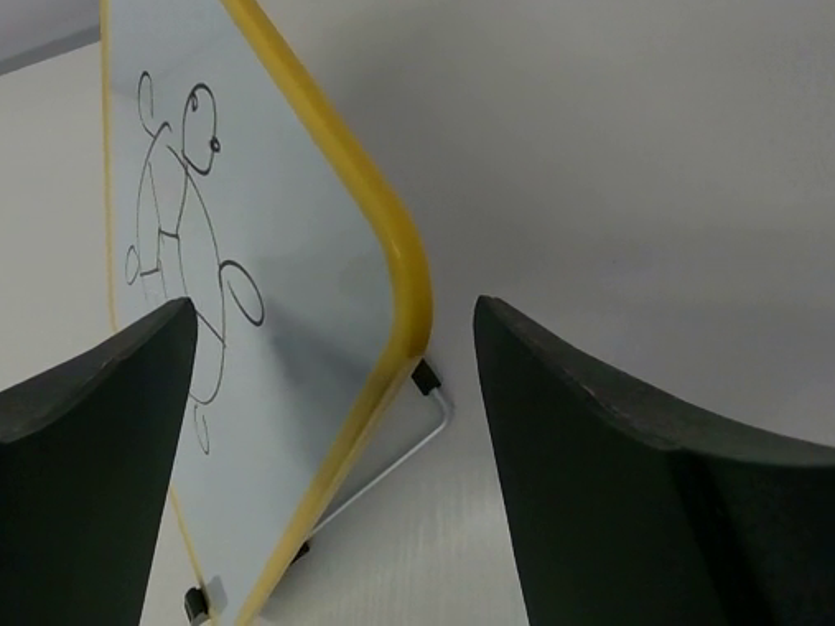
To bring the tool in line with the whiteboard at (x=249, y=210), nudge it left.
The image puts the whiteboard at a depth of 6.4 in.
